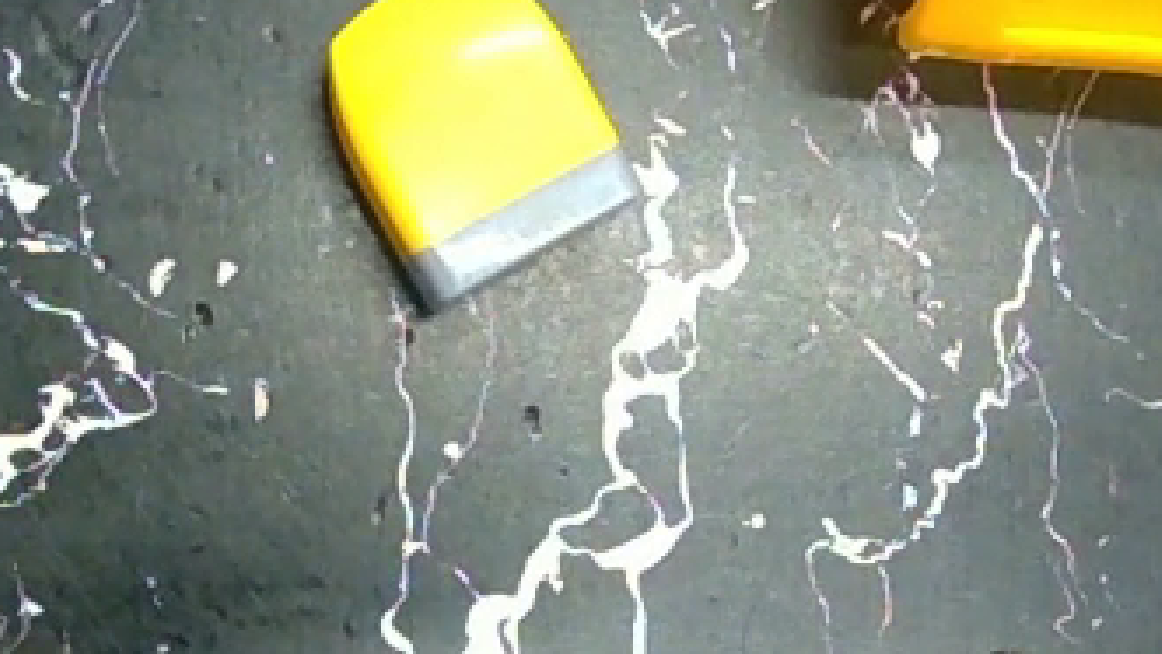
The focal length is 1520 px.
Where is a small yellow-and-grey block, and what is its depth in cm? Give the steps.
Location: (477, 138)
Edge pixels: (361, 180), (576, 61)
Apparent span = sqrt((576 - 361)**2 + (180 - 61)**2) = 246 px
Real span ~ 4.3 cm
Depth = focal length * real span / apparent span = 1520 * 4.3 / 246 = 26.6 cm
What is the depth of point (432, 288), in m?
0.268
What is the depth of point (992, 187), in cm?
30.3
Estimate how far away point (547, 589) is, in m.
0.292
